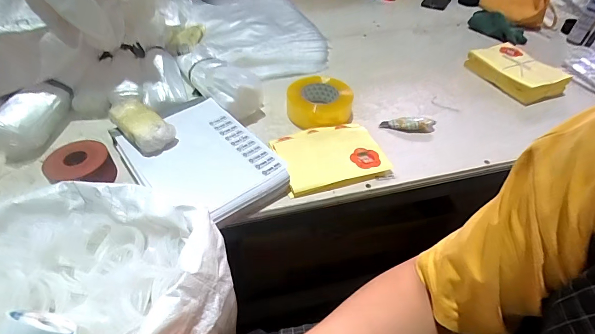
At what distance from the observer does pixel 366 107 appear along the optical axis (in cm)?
74.8

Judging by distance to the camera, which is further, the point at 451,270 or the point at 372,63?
the point at 372,63

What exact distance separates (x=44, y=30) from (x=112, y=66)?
165mm

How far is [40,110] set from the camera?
606 mm

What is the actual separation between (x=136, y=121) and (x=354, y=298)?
0.488m

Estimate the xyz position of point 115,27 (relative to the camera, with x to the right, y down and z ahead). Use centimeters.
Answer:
(-40.2, -30.8, 72.5)

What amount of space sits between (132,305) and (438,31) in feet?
3.606

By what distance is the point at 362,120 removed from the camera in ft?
2.356

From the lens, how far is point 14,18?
23.32 inches

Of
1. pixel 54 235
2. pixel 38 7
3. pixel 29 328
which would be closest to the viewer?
pixel 29 328

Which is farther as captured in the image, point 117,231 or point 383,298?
point 117,231

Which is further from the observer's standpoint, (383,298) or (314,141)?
(314,141)

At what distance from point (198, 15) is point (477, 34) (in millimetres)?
895

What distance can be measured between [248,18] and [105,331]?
87.2 cm

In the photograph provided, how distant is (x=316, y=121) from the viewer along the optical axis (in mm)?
679

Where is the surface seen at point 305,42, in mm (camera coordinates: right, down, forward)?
(22, -337, 910)

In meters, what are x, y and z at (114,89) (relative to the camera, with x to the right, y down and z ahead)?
(-0.390, -0.164, 0.698)

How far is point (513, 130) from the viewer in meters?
0.727

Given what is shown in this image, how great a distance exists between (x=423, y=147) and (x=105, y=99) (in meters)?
0.675

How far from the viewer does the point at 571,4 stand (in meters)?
1.250

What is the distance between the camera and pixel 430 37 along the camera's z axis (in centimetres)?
102.3

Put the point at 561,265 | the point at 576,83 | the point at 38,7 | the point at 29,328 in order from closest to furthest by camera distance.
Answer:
the point at 561,265
the point at 29,328
the point at 38,7
the point at 576,83

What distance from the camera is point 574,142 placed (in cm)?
23.4
